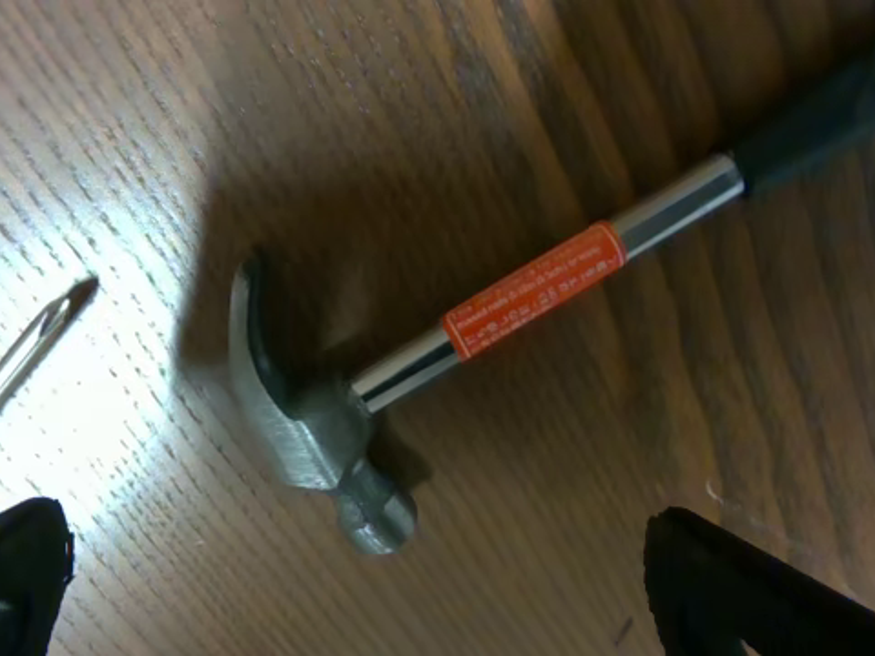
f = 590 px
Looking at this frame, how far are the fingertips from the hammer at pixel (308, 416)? 2.5 cm.
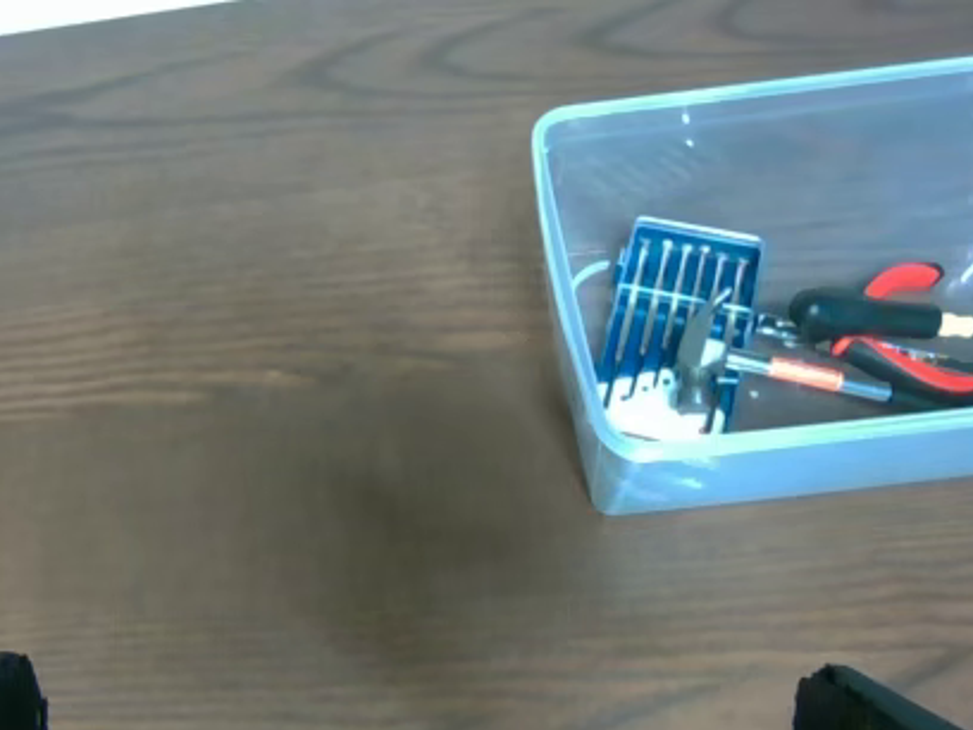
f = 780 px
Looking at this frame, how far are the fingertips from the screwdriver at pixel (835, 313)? 35.2 cm.
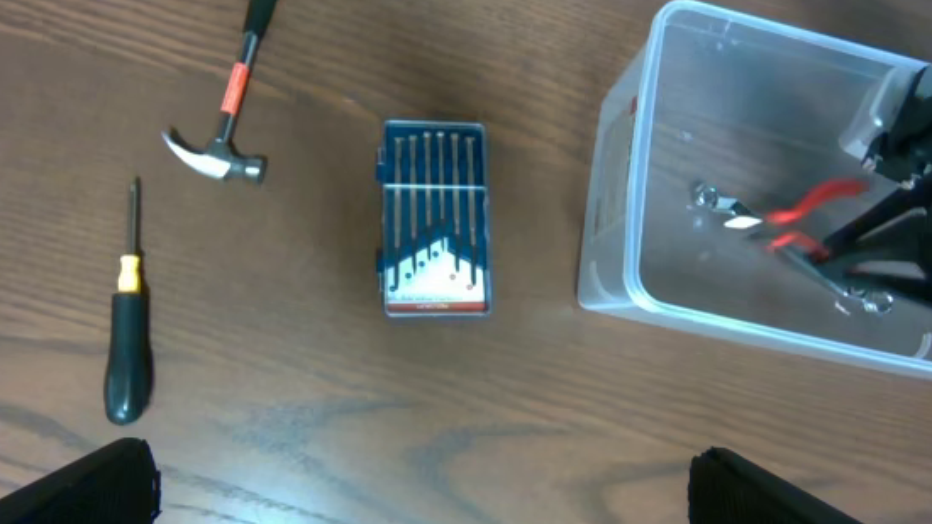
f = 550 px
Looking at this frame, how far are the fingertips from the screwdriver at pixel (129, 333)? 28.6 cm.
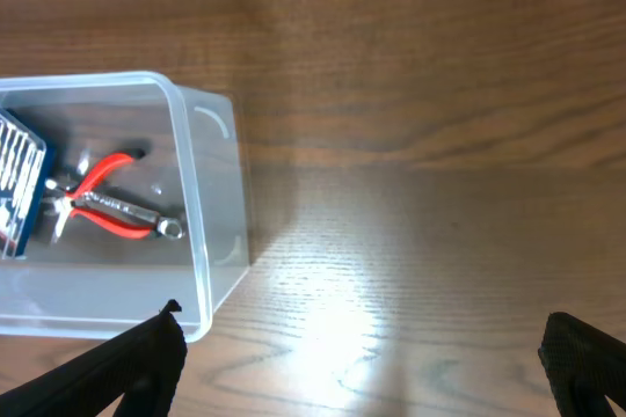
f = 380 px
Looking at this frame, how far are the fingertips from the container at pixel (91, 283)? 37.8 cm.
